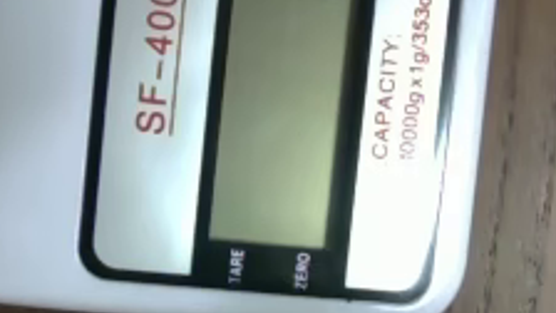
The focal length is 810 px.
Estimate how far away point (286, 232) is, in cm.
12.9
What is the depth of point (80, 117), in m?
0.123
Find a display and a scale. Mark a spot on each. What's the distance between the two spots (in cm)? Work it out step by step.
Display: at (291, 16), depth ≈ 12.7 cm
Scale: at (160, 135), depth ≈ 12.5 cm
Difference in the image plane ≈ 2.8 cm
Depth difference = 12.7 - 12.5 = 0.2 cm
Straight-line distance = sqrt(difference in the image plane^2 + depth difference^2) = sqrt(2.8^2 + 0.2^2) = 2.8 cm
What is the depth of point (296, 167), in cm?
12.9
